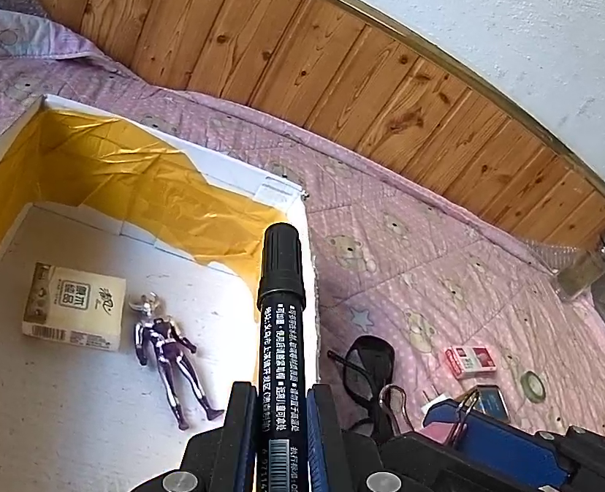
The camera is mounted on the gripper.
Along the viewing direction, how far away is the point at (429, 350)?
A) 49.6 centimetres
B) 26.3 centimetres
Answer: A
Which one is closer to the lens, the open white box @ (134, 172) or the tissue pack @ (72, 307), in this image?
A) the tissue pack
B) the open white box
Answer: A
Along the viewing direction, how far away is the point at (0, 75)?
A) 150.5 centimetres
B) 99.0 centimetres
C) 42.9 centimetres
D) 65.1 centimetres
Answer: C
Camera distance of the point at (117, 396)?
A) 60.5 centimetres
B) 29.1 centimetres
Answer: B
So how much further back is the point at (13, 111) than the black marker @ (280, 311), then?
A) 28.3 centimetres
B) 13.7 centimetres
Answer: A
